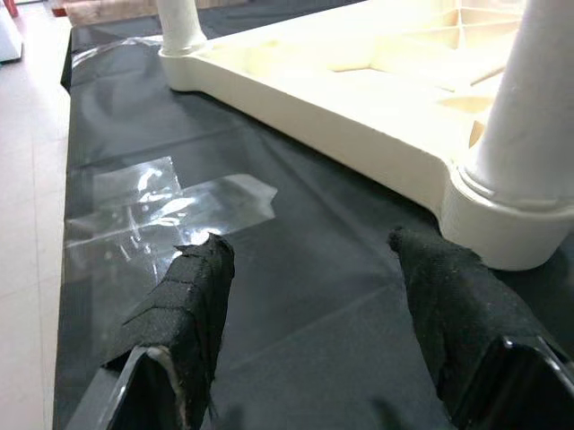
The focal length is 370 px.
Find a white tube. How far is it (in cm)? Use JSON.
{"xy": [184, 36], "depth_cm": 35.2}
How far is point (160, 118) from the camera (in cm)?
32.8
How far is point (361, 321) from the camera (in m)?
0.16
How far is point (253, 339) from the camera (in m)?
0.15
